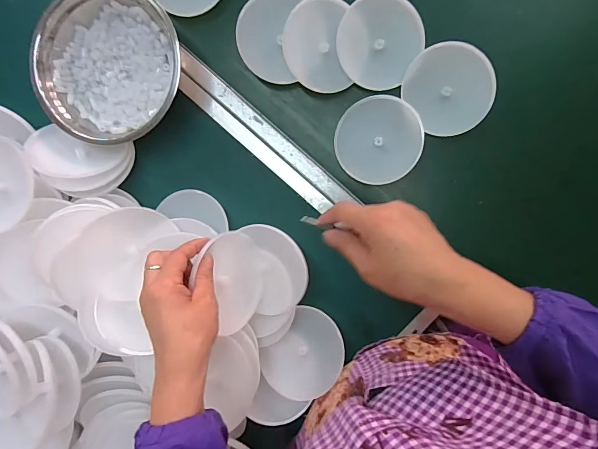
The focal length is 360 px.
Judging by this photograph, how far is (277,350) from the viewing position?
488 millimetres

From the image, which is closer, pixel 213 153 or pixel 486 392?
pixel 486 392

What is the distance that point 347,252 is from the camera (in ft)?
1.050

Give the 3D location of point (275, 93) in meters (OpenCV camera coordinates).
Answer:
(-0.031, -0.180, 0.491)

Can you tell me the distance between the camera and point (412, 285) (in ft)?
0.906

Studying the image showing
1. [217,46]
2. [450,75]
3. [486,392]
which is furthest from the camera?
[217,46]

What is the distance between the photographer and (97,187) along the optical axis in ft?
1.574

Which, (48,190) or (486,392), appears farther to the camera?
(48,190)

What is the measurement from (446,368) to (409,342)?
11.6cm

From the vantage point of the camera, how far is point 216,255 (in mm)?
405

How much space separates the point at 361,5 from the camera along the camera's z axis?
43.2 cm

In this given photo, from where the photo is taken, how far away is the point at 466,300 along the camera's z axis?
265 millimetres

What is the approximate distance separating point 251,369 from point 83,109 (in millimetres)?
403

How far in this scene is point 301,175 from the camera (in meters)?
0.491

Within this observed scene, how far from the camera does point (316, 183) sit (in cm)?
49.0

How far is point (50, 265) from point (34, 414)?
185mm

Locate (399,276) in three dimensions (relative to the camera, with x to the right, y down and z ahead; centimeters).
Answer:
(7.8, 4.0, 28.0)

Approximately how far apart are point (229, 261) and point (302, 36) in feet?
0.951

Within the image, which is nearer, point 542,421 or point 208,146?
point 542,421

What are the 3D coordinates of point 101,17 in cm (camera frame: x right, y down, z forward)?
(-25.3, -26.6, 46.6)

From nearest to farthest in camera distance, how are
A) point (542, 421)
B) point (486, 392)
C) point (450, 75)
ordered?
point (542, 421) → point (486, 392) → point (450, 75)

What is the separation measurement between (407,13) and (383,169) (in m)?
0.193

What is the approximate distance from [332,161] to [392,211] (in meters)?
0.209
